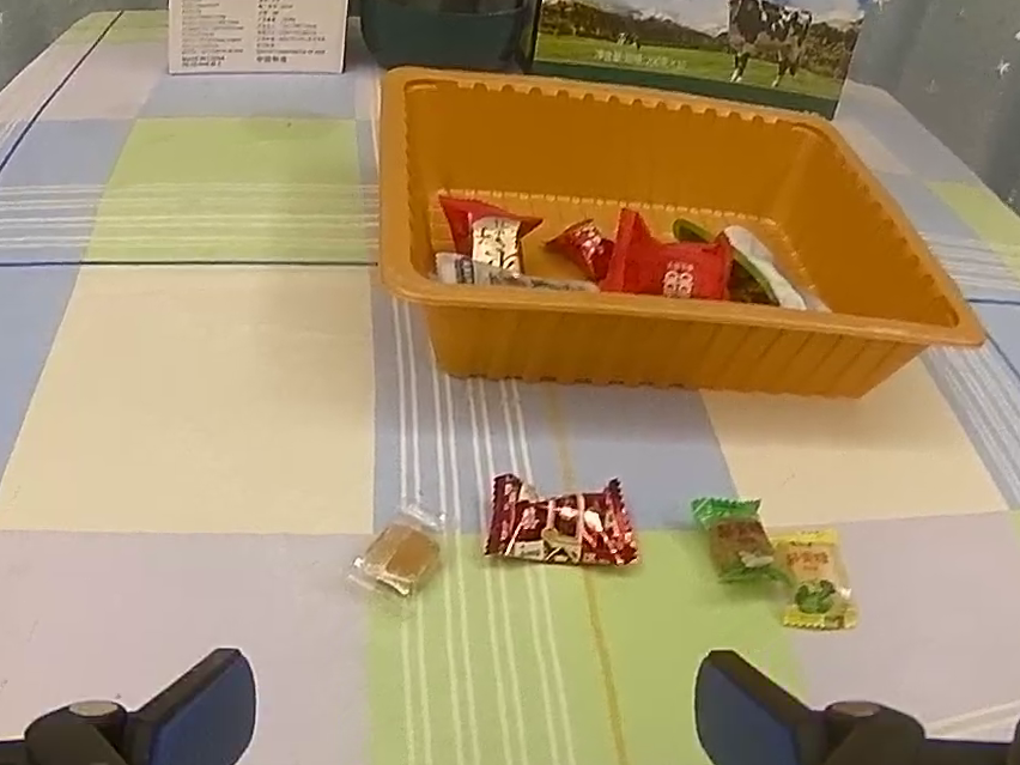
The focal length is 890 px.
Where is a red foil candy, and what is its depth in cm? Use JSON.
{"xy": [563, 529], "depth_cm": 31.6}
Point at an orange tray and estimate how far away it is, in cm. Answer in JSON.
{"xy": [563, 151], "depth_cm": 48.8}
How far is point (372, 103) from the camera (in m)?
0.589
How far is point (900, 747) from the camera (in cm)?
8.6
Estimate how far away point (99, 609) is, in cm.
27.9
